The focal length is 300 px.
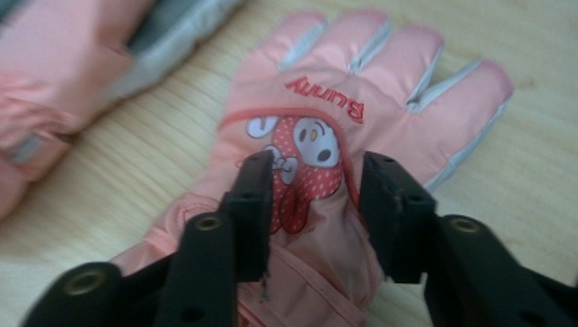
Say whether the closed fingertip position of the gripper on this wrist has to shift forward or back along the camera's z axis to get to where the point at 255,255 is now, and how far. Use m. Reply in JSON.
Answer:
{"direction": "back", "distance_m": 0.038}

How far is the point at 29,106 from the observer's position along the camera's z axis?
0.373 ft

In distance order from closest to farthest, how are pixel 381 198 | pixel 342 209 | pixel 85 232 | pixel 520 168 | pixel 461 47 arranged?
pixel 381 198
pixel 342 209
pixel 85 232
pixel 520 168
pixel 461 47

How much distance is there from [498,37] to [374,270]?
174 mm

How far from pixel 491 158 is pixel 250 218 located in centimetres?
14.3

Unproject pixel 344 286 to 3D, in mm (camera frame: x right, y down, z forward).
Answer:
(18, 41, 97)

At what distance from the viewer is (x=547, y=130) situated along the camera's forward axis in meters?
0.163

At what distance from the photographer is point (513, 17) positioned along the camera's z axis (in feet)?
0.625

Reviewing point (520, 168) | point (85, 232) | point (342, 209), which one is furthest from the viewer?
point (520, 168)

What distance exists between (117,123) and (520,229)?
0.674 ft

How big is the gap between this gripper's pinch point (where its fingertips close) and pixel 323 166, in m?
0.007

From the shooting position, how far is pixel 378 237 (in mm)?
83

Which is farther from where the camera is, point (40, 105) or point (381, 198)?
point (40, 105)

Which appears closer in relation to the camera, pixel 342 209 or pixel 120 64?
pixel 342 209

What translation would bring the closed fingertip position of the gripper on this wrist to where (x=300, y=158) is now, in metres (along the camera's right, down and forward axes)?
(-0.004, -0.008, 0.003)

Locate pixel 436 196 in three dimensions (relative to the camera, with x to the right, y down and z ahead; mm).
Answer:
(73, 17, 145)

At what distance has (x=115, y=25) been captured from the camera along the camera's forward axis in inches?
4.89

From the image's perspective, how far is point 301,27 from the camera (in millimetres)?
161

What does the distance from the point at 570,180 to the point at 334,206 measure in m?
0.140

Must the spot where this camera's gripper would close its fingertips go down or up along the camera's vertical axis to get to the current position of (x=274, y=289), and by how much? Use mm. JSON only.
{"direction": "down", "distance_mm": 32}

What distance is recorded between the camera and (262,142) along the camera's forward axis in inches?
4.78

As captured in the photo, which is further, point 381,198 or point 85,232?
point 85,232

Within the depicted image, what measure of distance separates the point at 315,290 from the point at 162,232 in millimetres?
58

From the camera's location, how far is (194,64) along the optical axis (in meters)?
0.161

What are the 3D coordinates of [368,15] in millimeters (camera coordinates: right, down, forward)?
(45, -82, 165)

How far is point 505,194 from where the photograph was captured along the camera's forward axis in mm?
149

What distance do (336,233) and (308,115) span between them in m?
0.050
